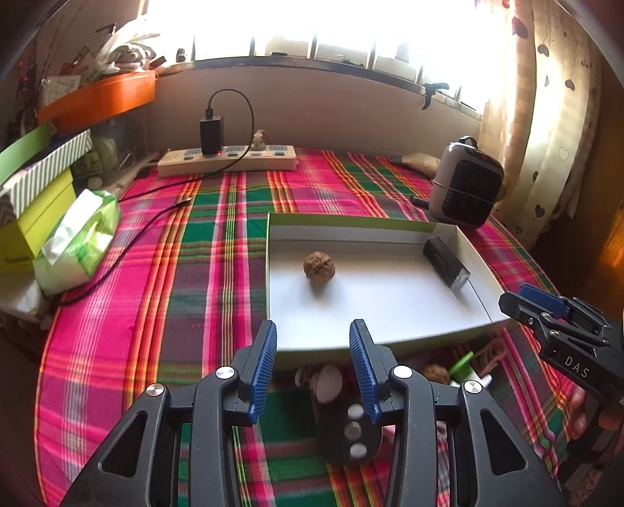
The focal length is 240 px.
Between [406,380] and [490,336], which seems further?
[490,336]

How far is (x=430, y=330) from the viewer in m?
0.20

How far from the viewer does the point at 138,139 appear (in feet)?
1.26

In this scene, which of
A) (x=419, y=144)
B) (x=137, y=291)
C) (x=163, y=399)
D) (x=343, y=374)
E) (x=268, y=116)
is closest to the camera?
(x=163, y=399)

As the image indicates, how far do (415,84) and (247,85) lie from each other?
41.3 cm

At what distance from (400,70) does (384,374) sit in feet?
2.19

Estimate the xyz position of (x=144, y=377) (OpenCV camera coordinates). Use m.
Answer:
(-0.125, 0.084, 0.133)

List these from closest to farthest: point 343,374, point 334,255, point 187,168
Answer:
point 343,374
point 334,255
point 187,168

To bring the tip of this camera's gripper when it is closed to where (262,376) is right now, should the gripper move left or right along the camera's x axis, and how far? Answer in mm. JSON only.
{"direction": "left", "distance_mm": 18}

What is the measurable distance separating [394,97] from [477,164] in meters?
0.33

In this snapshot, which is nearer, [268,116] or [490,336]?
[490,336]

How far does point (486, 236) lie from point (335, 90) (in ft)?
1.47

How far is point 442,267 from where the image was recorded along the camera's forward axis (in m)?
0.24

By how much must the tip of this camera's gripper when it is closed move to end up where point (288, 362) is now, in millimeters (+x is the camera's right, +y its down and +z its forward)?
(-14, 28, 14)

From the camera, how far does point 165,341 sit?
158mm

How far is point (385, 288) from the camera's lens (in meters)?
0.23

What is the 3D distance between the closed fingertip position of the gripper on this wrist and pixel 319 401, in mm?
53

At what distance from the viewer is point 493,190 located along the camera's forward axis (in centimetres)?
28.4

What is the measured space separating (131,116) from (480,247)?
0.71m

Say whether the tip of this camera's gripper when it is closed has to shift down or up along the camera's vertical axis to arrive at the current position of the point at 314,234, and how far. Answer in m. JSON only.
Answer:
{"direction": "up", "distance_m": 0.067}

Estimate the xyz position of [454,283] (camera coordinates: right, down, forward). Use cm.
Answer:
(15.4, 2.0, 22.5)

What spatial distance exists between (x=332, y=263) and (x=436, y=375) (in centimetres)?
12.9

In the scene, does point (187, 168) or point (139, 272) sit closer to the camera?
point (139, 272)

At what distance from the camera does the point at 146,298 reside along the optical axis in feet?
0.60

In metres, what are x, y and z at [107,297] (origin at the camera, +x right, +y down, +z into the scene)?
(-0.201, 0.032, 0.171)

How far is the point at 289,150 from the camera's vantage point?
1.345 ft

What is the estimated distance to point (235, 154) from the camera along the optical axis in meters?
0.37
